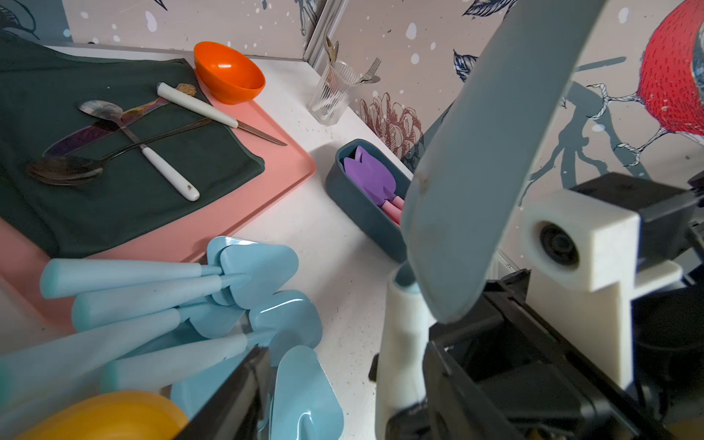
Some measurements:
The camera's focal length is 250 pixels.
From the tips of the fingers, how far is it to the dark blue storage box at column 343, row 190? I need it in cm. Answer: Something like 35 centimetres.
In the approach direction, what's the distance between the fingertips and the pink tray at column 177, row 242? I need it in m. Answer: Roughly 0.17 metres ahead of the tips.
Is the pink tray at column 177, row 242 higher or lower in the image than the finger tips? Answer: The pink tray at column 177, row 242 is higher in the image.
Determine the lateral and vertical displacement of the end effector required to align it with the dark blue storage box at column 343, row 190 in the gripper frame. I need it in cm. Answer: To center the dark blue storage box at column 343, row 190 on the tool axis, the gripper moves 1 centimetre left and 7 centimetres down.
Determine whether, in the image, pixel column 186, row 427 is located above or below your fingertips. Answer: In the image, pixel column 186, row 427 is below the fingertips.
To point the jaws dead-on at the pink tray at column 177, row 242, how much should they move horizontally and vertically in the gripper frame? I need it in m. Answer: In the gripper frame, pointing the fingers straight at the pink tray at column 177, row 242 calls for a shift of 0.19 metres left and 0.06 metres down.
